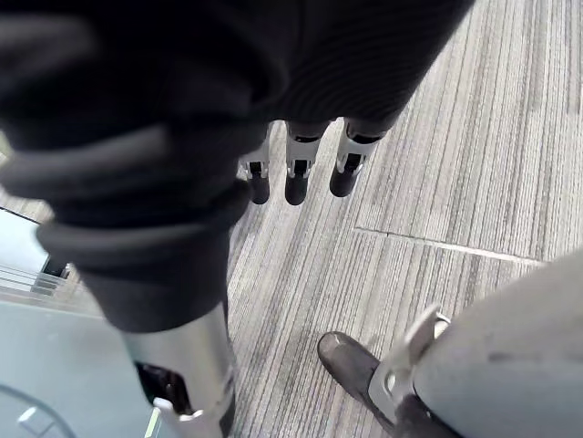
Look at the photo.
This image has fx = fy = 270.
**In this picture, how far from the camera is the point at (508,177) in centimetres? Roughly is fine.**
50 centimetres

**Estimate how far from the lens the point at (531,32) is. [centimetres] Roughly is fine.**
59 centimetres

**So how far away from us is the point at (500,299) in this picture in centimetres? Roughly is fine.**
10 centimetres

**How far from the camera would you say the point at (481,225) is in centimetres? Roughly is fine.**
49 centimetres

